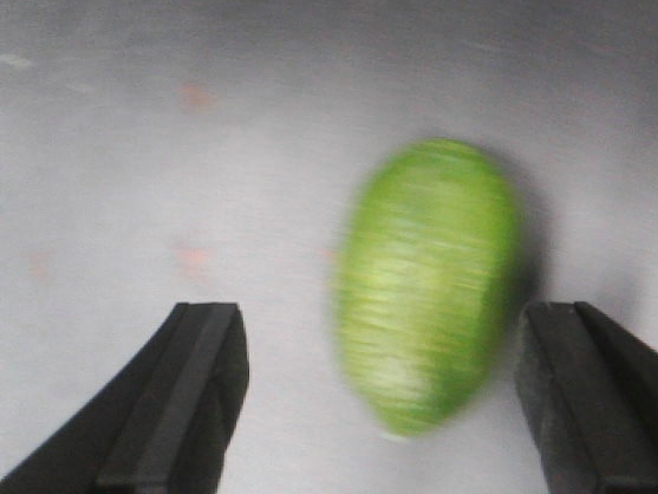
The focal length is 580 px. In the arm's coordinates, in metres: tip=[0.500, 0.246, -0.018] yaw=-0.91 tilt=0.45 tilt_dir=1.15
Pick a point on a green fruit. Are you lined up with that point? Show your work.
Green fruit: at (429, 257)
Spot straight below the gripper: (398, 312)
Error right in the image ≈ 0.007 m
Error up in the image ≈ 0.014 m
Image right, in the arm's axes = (cos(yaw), sin(yaw)) = (cos(-0.91), sin(-0.91)) = (0.614, -0.790)
Image up, in the arm's axes = (-sin(yaw), cos(yaw)) = (0.790, 0.614)
Move = error right × image right + error up × image up = 0.007 × (0.614, -0.790) + 0.014 × (0.790, 0.614) = (0.015, 0.003) m
Target = tip + move = (0.500, 0.246) + (0.015, 0.003) = (0.515, 0.249) m
Distance to move = √(0.015² + 0.003²) = 0.015 m
Lined up (within 0.02 m)? 0.015 < 0.02, so yes
